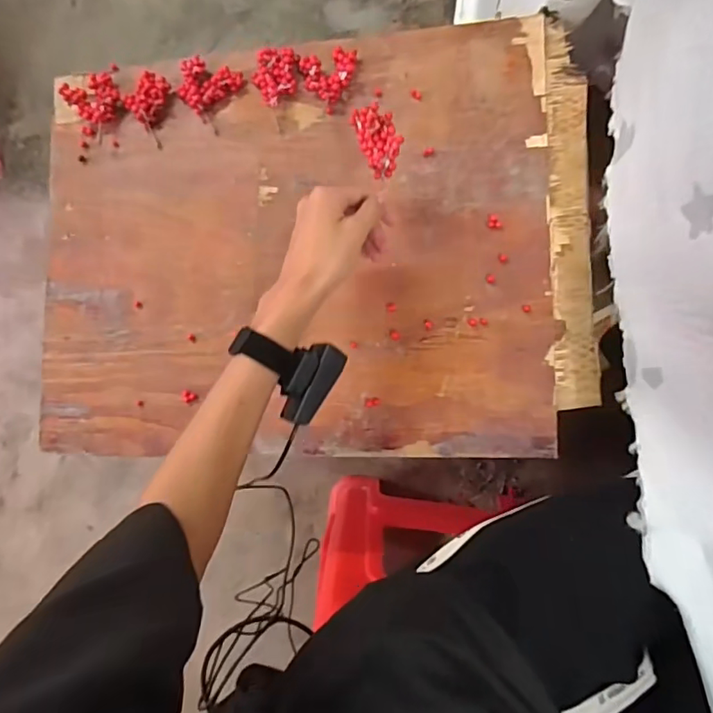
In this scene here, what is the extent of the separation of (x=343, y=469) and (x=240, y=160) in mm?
635

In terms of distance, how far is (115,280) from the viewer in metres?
0.57

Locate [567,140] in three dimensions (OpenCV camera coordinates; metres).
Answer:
(0.219, -0.225, 0.539)

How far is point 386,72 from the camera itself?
0.56 meters

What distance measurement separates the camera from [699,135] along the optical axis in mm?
372

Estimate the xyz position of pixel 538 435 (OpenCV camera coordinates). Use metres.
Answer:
(0.182, 0.079, 0.524)

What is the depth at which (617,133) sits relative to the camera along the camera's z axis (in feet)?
1.68

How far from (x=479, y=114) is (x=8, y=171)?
111.2 cm

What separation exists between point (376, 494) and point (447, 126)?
638mm

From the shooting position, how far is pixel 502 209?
53.2 cm

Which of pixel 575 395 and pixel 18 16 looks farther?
pixel 18 16

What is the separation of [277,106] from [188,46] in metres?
0.73

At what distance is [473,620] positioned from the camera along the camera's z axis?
38.8 cm

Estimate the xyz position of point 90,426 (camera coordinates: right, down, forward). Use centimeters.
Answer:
(-29.6, 7.7, 56.1)

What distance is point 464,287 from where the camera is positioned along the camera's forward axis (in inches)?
21.01

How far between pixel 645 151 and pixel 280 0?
987mm

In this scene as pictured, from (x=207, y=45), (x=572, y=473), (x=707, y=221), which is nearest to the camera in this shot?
(x=707, y=221)

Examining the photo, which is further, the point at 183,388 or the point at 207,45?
the point at 207,45

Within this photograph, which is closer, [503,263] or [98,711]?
[98,711]

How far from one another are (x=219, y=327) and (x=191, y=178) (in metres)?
0.17

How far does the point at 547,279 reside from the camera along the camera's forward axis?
52.8 centimetres

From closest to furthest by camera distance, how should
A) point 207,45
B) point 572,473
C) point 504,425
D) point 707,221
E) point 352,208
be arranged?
point 707,221
point 352,208
point 504,425
point 572,473
point 207,45

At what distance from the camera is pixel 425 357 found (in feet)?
1.75
